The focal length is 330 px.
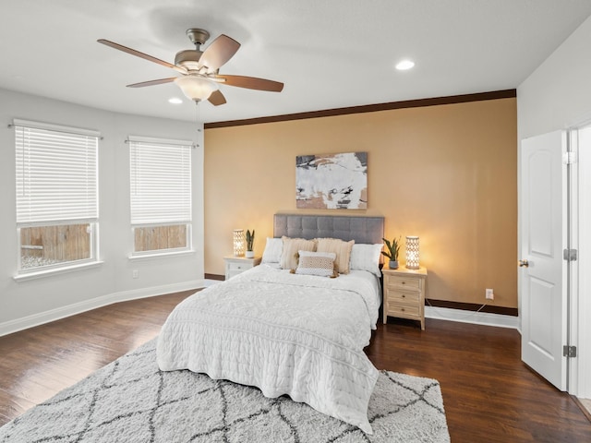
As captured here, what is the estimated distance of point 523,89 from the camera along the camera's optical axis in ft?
11.3

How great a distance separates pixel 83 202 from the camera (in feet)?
14.4

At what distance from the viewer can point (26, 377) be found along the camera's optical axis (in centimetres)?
271

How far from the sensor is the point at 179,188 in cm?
521

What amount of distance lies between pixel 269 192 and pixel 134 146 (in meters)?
2.09

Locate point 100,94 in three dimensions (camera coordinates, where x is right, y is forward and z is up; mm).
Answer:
(-2295, 3855, 1492)

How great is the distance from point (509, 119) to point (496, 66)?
35.2 inches

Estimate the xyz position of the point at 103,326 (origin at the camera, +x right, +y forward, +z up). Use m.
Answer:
(-2.24, 3.83, -1.22)

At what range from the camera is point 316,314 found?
249 cm

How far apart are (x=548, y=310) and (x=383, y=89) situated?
2649mm

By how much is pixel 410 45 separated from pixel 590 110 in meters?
1.32

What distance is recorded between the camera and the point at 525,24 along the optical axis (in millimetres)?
2314

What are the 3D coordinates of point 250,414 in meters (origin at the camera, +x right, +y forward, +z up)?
(-0.30, 2.19, -1.29)

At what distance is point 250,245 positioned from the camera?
487 centimetres

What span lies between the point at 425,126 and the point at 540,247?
1.97 metres

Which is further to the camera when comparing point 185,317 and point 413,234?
point 413,234

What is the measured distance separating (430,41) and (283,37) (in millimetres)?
1144

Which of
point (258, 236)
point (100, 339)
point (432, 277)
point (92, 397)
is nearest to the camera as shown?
point (92, 397)

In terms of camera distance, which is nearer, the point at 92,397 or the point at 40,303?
the point at 92,397

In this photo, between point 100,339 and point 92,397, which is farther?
point 100,339

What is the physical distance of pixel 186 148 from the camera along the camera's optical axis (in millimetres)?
5242

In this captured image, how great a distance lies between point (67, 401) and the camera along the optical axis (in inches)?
92.7

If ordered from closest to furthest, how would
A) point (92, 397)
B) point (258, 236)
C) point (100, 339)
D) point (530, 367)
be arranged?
point (92, 397), point (530, 367), point (100, 339), point (258, 236)
